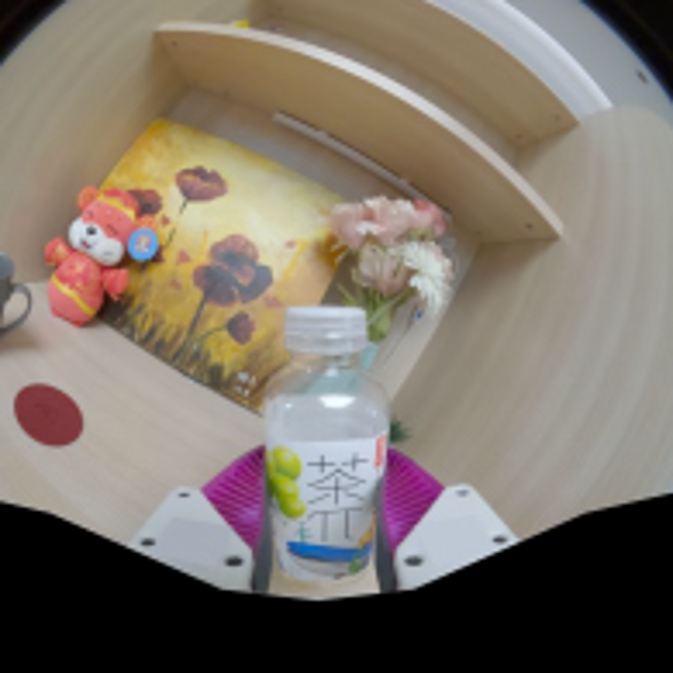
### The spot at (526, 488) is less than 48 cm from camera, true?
yep

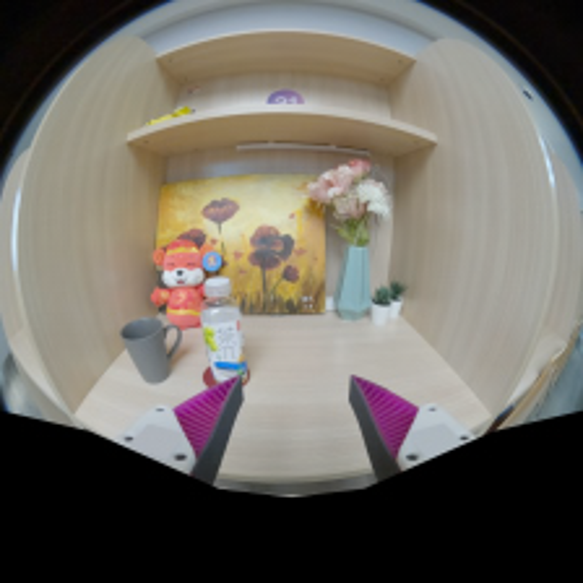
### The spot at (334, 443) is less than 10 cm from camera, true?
nope

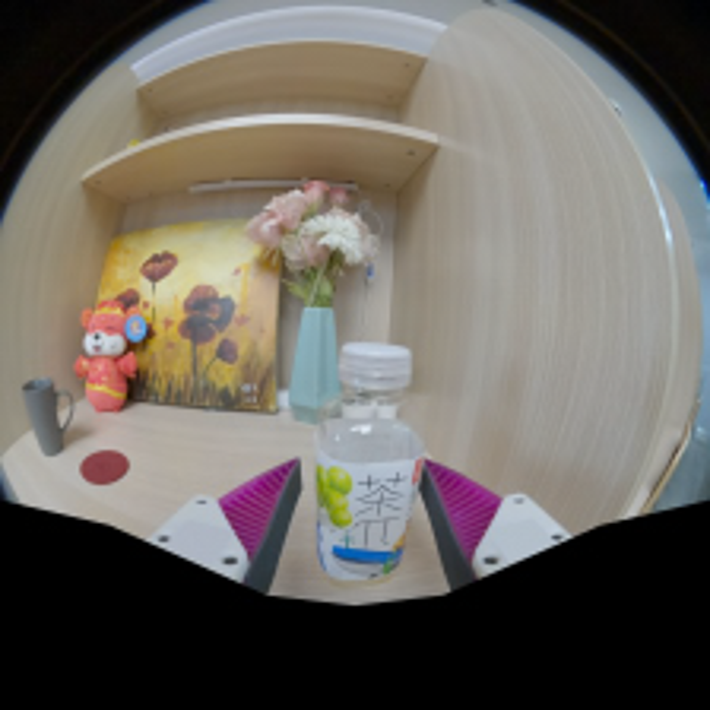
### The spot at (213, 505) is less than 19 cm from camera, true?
yep

